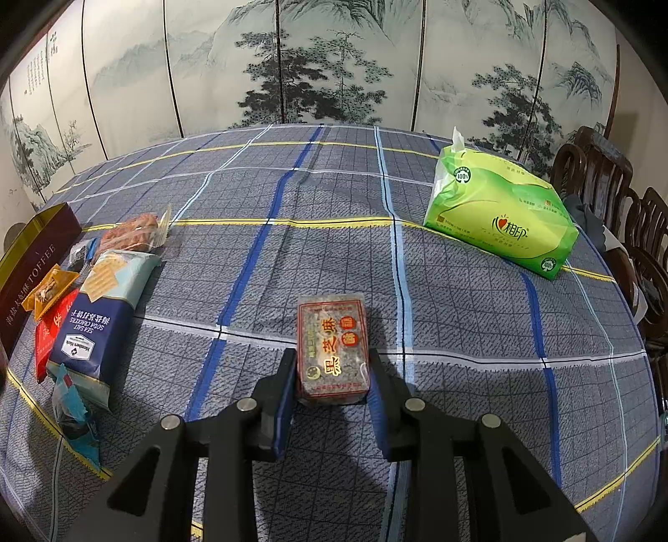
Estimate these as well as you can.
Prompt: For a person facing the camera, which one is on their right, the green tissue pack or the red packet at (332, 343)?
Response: the red packet

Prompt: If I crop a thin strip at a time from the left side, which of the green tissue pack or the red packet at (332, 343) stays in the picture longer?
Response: the green tissue pack

